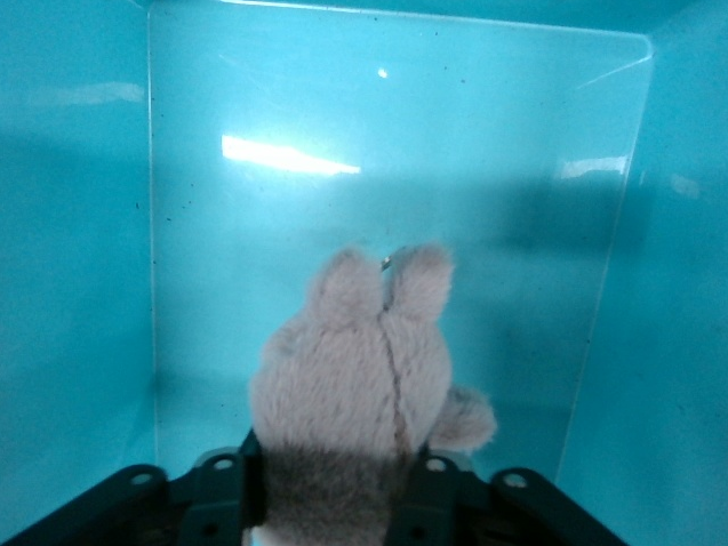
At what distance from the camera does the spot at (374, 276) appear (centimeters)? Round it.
14

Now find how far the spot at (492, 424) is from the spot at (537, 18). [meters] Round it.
0.16

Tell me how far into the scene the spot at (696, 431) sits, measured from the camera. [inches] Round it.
6

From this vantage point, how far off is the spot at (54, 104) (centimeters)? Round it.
15

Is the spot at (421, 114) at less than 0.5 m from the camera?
Yes.

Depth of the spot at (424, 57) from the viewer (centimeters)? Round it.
19

